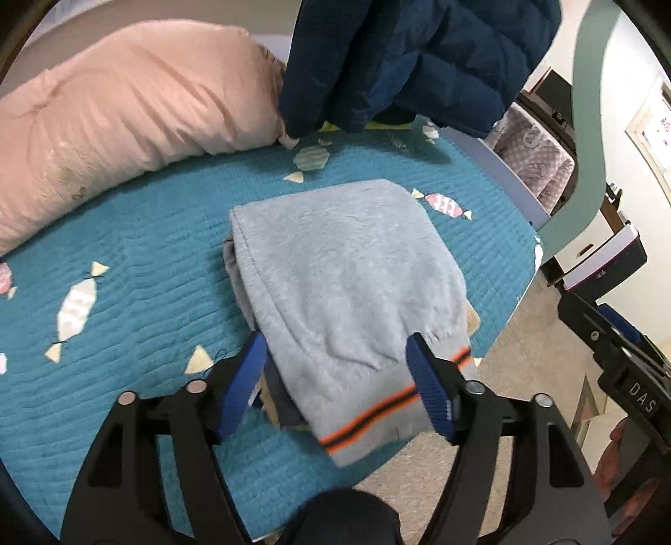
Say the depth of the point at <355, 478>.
~9.5 in

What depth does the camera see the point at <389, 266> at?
~10.3 in

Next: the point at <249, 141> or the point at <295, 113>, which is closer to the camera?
the point at <295, 113>

